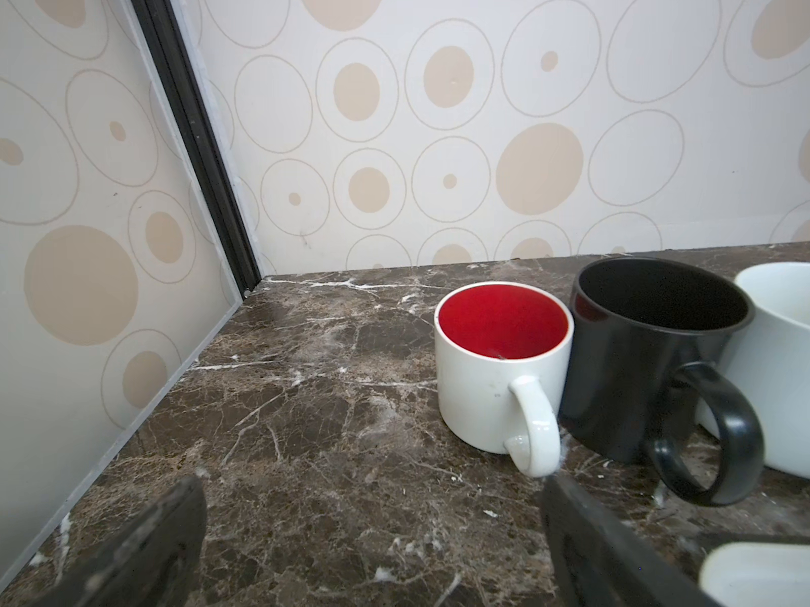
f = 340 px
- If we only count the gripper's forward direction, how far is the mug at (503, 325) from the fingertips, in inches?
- About 6.4 inches.
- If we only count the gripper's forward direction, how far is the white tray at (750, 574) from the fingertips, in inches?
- About 1.0 inches.
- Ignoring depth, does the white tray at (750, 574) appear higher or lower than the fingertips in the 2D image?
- The white tray at (750, 574) is lower in the 2D image.
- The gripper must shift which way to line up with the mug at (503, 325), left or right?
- Pretty sure it's right.
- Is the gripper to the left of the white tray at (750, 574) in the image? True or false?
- True.
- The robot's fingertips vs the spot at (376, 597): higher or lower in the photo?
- The robot's fingertips are higher in the photo.
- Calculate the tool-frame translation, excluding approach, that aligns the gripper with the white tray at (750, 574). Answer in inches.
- It's 6.9 inches right and 3.4 inches down in the gripper's frame.
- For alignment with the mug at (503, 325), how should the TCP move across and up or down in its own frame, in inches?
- The alignment correction needed for the mug at (503, 325) in the tool frame is 3.9 inches right and 1.6 inches down.
